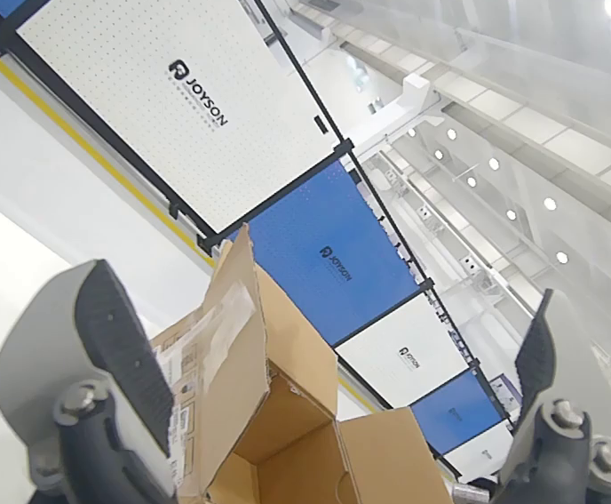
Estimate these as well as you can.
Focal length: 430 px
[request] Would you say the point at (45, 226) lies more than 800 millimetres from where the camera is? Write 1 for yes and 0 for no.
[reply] 1
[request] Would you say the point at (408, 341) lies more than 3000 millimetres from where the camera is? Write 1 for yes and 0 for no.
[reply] 1
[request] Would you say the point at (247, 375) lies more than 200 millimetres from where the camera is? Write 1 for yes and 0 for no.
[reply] 1
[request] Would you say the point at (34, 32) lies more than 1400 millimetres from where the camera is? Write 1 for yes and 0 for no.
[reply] 1
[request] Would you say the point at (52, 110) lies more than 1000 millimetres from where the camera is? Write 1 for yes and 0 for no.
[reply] 1
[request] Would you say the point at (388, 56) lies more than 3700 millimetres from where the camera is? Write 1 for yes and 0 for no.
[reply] 1
